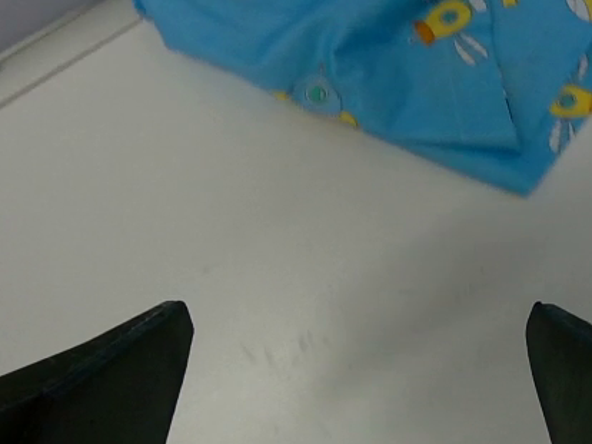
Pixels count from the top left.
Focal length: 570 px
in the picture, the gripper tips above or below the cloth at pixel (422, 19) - below
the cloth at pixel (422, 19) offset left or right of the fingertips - 3.9 centimetres right
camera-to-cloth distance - 34.4 centimetres
